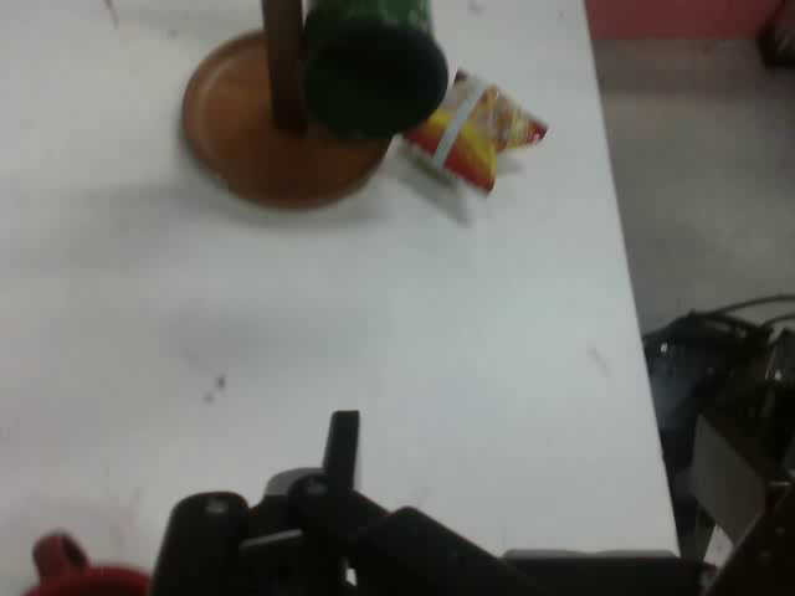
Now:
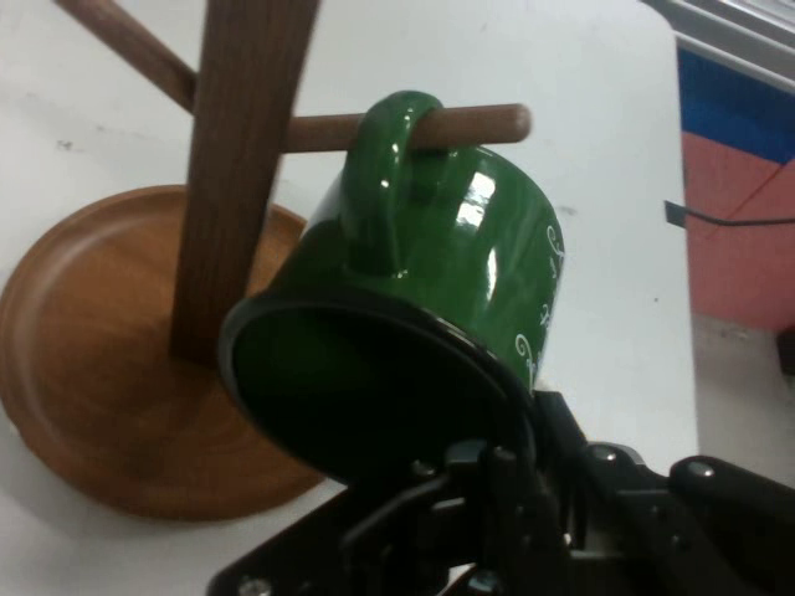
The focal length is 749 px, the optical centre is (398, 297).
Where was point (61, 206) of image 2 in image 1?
[182, 69]
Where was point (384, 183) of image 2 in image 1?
out of view
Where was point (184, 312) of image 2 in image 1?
[274, 94]
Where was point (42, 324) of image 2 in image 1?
[204, 129]
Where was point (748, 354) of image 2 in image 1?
[732, 61]
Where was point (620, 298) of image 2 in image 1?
[534, 24]
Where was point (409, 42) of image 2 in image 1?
out of view
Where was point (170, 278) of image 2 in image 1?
[257, 89]
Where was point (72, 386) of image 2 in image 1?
[231, 155]
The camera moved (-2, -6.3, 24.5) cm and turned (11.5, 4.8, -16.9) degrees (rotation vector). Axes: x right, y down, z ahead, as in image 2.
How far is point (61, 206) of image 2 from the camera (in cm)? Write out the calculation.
In image 1: (182, 69)
Lens distortion: small
Without the rotation = (182, 69) rotated by (-11.5, -4.8, 16.9) degrees = (178, 160)
Disparity in x = 178 - 61 = 117 px
Pixels from centre = 178 - 398 = -220 px
Depth = (focal length × move right - pixels from centre × move ahead) / disparity = (749 × (-2) - (-220) × 24.5) / 117 = (-1498 - (-5390)) / 117 = 3892 / 117 = 33.3 cm
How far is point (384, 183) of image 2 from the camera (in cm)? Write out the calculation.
In image 1: out of view, so can't triangulate
Estimated depth ≈ 14.4 cm
